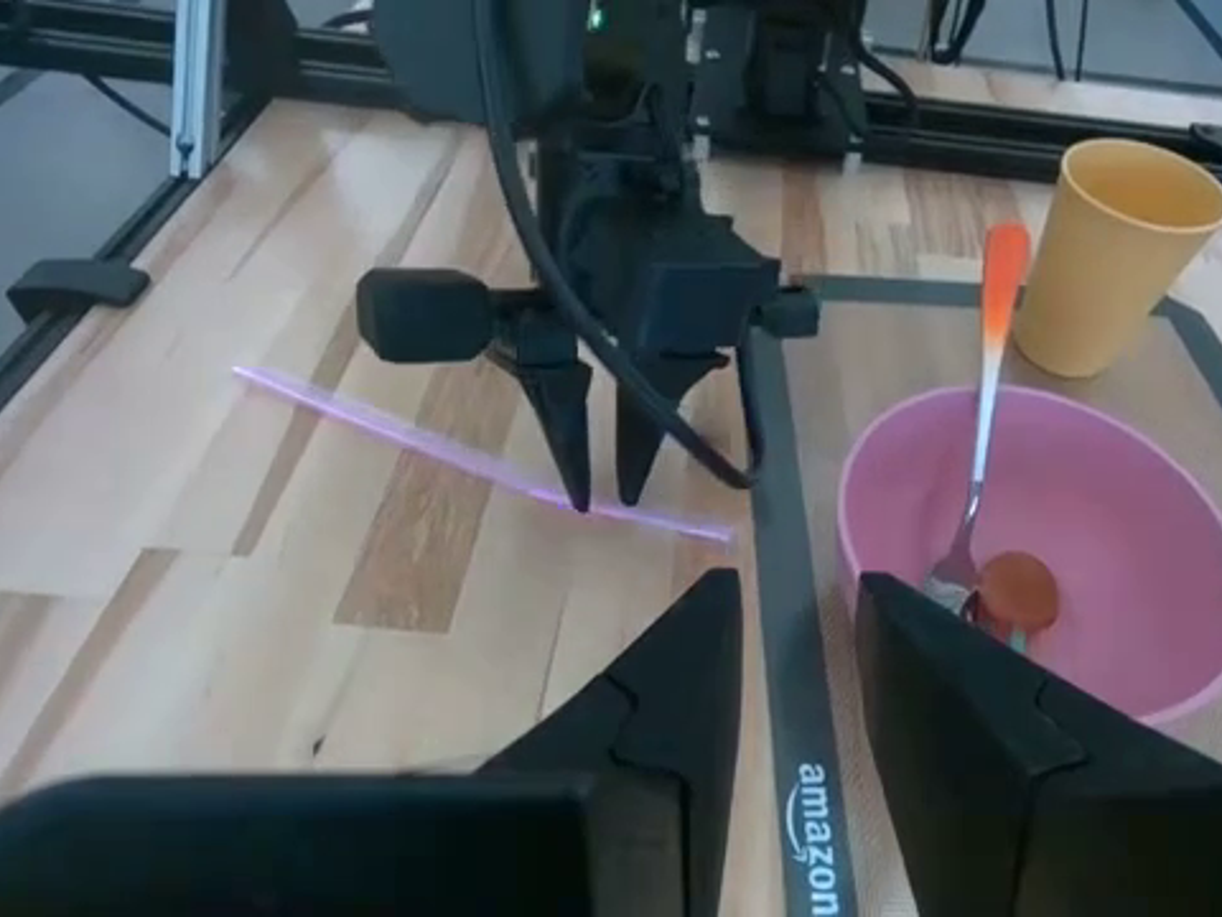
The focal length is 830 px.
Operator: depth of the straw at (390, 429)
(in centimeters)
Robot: Estimated at 39.5 cm.
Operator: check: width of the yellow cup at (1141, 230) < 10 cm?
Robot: Yes
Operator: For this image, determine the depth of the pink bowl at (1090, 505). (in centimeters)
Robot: 35.0 cm, roughly.
